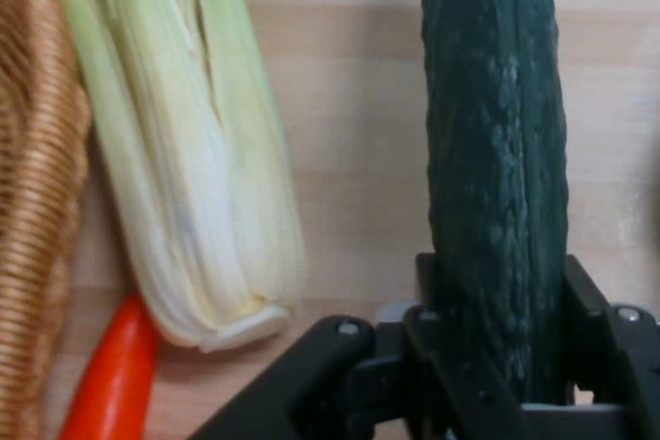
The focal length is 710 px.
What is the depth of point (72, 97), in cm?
21.5
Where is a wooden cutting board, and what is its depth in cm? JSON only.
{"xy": [651, 39], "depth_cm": 28.0}
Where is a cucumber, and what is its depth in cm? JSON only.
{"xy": [495, 120], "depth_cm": 15.9}
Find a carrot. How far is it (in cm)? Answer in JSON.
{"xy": [109, 407], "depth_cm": 23.0}
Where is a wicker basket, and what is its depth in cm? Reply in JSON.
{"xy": [43, 102], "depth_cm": 20.2}
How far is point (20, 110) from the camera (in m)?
0.282
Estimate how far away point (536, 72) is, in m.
0.165
